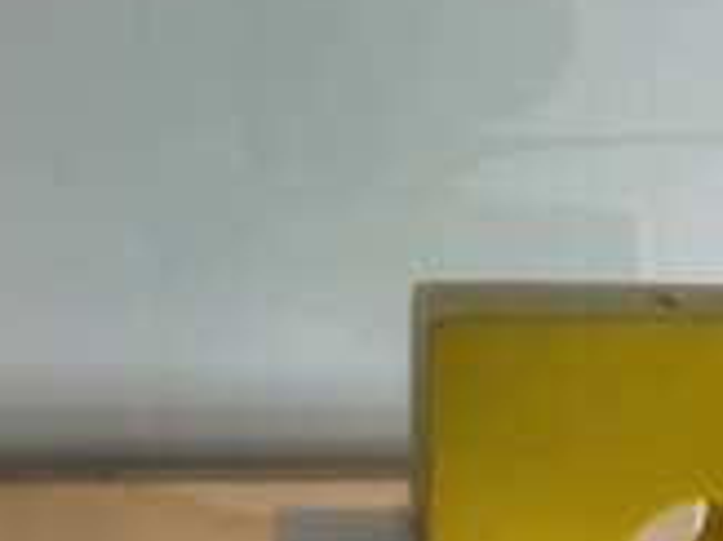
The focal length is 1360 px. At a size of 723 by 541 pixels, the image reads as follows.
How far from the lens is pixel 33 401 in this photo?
0.301 metres

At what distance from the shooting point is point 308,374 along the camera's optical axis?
0.302 metres

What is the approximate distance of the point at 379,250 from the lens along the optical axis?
0.299 meters

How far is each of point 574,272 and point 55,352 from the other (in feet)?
0.379

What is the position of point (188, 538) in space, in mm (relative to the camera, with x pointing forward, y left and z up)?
(288, 36, -56)

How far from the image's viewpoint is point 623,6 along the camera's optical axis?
0.968ft

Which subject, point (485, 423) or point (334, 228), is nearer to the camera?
point (485, 423)

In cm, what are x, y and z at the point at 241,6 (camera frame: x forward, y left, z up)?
(29.3, 2.6, 5.7)

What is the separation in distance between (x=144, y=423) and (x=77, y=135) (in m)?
0.065

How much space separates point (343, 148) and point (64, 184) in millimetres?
62

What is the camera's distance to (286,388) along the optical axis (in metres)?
0.302

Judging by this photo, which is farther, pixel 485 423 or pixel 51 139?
pixel 51 139

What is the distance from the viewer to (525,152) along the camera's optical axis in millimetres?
298

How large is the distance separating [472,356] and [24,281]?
0.195m

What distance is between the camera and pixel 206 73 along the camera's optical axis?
0.294 meters

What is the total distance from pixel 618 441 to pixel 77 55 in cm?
20.0

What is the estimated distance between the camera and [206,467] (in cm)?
30.2

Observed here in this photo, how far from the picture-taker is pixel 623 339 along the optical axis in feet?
0.400

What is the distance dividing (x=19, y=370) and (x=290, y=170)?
74 mm

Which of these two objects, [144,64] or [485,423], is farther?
[144,64]

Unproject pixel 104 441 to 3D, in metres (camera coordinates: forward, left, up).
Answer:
(0.302, 0.057, -0.037)
